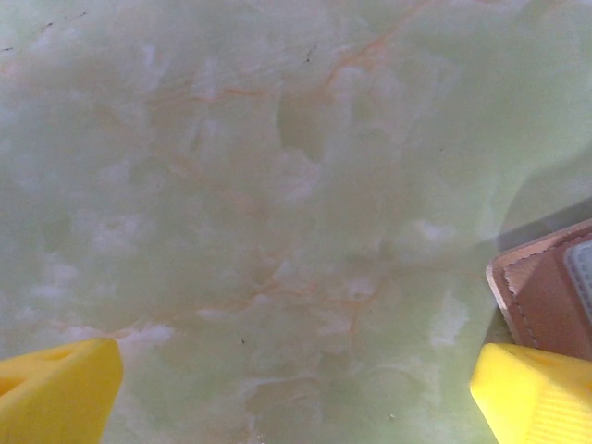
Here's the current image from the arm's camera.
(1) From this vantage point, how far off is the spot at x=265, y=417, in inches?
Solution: The depth is 4 inches.
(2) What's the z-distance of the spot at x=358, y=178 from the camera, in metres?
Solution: I'd say 0.10 metres.
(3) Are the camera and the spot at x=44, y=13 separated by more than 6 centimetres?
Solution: Yes
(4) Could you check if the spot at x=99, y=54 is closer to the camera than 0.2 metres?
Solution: Yes
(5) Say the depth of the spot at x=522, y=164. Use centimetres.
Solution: Roughly 9 centimetres.
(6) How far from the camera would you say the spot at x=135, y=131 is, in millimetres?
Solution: I'd estimate 107 millimetres.
